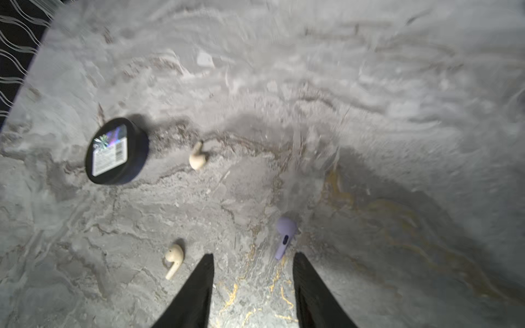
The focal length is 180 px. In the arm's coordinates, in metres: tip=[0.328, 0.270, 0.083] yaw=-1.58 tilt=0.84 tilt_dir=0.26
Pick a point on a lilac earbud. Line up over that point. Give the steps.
Lilac earbud: at (285, 236)
Spot straight below the gripper: (278, 251)
Gap right in the picture ≈ 0.008 m
Gap up in the picture ≈ 0.011 m
Picture right, in the arm's axes = (cos(yaw), sin(yaw)) = (cos(-1.58), sin(-1.58)) = (-0.009, -1.000)
Picture up, in the arm's axes = (-sin(yaw), cos(yaw)) = (1.000, -0.009)
Move = gap right × picture right + gap up × picture up = 0.008 × (-0.009, -1.000) + 0.011 × (1.000, -0.009) = (0.011, -0.008) m
Target = tip + move = (0.328, 0.270) + (0.011, -0.008) = (0.339, 0.262) m
Length of the move = √(0.011² + (-0.008)²) = 0.014 m
Already lined up (within 0.02 m)? 0.014 < 0.02, so yes
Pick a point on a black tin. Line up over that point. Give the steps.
Black tin: at (116, 152)
Spot straight below the gripper: (278, 251)
Gap right in the picture ≈ -0.193 m
Gap up in the picture ≈ 0.098 m
Picture right, in the arm's axes = (cos(yaw), sin(yaw)) = (cos(-1.58), sin(-1.58)) = (-0.009, -1.000)
Picture up, in the arm's axes = (-sin(yaw), cos(yaw)) = (1.000, -0.009)
Move = gap right × picture right + gap up × picture up = -0.193 × (-0.009, -1.000) + 0.098 × (1.000, -0.009) = (0.100, 0.192) m
Target = tip + move = (0.328, 0.270) + (0.100, 0.192) = (0.428, 0.462) m
Length of the move = √(0.100² + 0.192²) = 0.216 m
Already lined up (within 0.02 m)? 0.216 ≥ 0.02, so no
